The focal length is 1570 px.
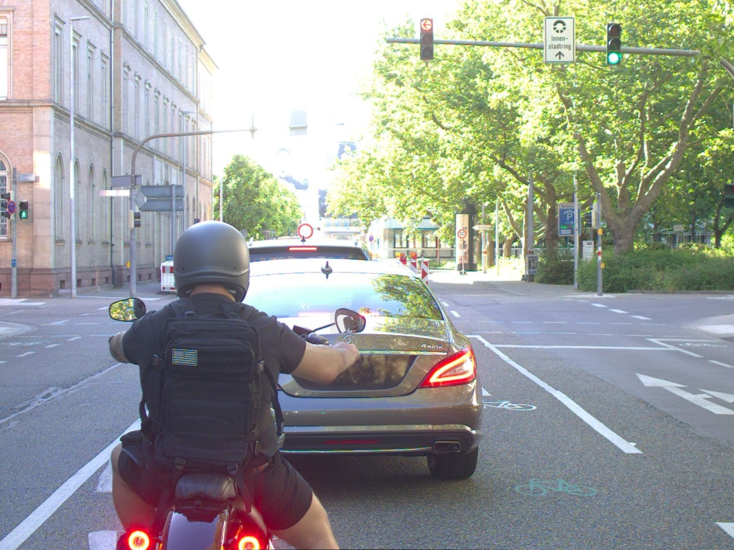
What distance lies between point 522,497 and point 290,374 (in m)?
4.80

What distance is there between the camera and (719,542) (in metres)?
8.30

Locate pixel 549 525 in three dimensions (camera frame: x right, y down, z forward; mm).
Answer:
(1018, 1389, 8783)

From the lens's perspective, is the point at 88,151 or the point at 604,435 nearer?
the point at 604,435

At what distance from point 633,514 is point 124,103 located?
52.8 metres

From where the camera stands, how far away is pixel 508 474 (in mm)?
10601

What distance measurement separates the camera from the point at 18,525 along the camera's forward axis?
349 inches

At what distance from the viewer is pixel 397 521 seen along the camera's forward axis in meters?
8.81

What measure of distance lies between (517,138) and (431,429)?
201 ft

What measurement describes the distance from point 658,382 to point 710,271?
35570 millimetres

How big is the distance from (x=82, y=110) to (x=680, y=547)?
44368 millimetres

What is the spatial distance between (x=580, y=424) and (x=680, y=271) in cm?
4122

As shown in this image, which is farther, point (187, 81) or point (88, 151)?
point (187, 81)

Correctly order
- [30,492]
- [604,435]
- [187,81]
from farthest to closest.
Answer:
[187,81]
[604,435]
[30,492]

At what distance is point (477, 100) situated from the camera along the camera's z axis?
70.6 meters

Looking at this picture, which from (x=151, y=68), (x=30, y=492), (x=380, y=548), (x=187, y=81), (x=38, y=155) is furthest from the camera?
(x=187, y=81)

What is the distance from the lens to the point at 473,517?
906 cm

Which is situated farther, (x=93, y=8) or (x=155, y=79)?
(x=155, y=79)

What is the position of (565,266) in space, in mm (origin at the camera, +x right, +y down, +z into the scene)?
(9050, -362, 71570)

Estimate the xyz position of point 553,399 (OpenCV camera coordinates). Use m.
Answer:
(1.89, 1.26, 15.96)

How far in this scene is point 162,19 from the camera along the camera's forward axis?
6963cm

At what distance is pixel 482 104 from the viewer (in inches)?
3141

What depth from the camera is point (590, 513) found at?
361 inches
